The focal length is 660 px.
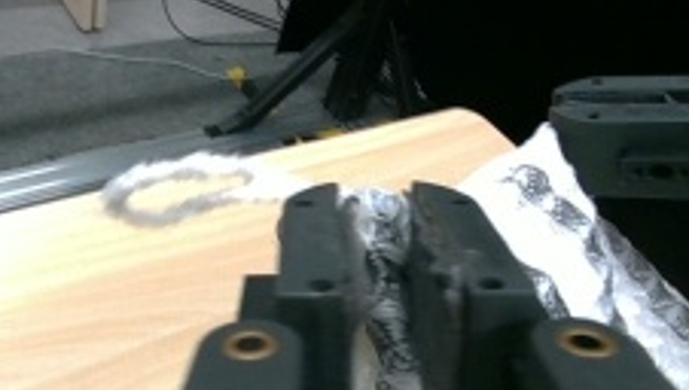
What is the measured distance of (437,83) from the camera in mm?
1484

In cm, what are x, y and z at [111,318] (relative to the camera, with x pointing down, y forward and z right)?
(6.9, 36.4, -13.0)

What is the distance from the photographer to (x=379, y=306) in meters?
0.106

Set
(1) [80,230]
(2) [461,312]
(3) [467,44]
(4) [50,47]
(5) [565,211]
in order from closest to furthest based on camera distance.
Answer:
1. (2) [461,312]
2. (5) [565,211]
3. (1) [80,230]
4. (3) [467,44]
5. (4) [50,47]

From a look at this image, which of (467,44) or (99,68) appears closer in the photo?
(467,44)

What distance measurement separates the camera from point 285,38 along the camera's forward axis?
1525 millimetres

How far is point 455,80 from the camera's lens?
1443 mm

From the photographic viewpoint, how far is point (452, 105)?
1478 mm

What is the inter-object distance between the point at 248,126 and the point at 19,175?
1.556ft

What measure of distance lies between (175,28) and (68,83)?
364mm

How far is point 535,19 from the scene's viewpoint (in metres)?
1.245

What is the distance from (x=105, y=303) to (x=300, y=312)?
32.4 cm

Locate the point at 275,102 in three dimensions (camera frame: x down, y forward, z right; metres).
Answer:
(-0.204, 1.451, -0.151)

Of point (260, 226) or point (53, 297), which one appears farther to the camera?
point (260, 226)

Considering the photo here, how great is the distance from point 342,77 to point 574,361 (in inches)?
59.05

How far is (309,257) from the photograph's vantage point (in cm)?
8.7

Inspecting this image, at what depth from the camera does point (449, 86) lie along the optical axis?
4.788 ft

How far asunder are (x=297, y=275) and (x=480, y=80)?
1360 millimetres

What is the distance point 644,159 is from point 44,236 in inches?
13.39

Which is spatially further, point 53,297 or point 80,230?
point 80,230

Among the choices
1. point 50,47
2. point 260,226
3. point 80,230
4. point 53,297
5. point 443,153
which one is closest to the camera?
point 53,297

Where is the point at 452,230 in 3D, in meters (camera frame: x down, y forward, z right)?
(0.005, 0.093, 0.015)

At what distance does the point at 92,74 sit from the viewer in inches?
58.85
